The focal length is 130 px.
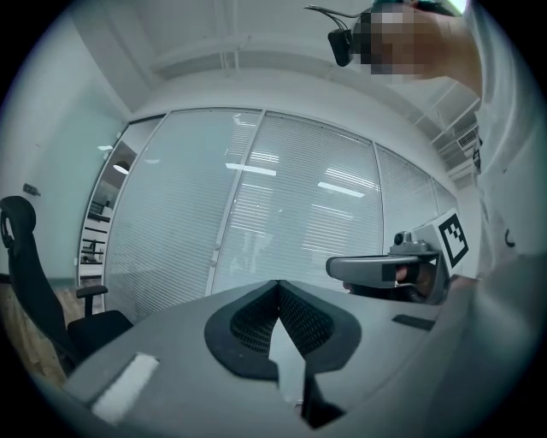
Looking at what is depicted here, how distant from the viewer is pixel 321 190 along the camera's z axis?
850mm

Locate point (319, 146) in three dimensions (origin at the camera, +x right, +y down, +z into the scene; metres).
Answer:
(0.362, -0.590, 0.942)

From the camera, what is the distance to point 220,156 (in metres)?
0.85

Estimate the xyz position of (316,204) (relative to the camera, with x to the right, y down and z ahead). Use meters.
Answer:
(0.276, -0.092, 0.823)

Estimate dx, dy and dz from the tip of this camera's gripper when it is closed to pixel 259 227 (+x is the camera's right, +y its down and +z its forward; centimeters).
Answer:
(-10.0, 0.2, 65.4)

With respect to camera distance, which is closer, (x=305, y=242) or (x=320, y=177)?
(x=305, y=242)

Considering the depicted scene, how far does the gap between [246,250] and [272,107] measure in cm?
128.2

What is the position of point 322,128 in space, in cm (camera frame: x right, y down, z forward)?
(43.8, -82.7, 100.1)

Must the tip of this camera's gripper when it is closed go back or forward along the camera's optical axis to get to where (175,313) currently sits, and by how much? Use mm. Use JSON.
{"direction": "back", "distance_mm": 58}

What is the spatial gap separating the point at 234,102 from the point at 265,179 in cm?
97.7

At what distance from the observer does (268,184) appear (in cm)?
83.1

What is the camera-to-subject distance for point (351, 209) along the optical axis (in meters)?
0.84

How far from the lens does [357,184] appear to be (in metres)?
0.89

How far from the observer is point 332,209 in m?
0.82

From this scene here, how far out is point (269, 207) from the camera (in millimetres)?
796

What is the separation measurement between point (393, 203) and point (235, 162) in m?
1.33

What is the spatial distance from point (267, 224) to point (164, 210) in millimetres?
730

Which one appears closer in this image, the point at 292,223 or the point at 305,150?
the point at 292,223

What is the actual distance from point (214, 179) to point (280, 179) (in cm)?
45.6

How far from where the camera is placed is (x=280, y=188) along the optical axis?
830 millimetres

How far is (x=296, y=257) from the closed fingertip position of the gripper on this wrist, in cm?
66.4

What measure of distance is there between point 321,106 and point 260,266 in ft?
5.29

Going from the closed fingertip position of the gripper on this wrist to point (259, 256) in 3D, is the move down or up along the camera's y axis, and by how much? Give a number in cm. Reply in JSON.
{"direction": "down", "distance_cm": 16.4}

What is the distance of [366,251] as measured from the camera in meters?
0.78

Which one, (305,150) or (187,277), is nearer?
(187,277)
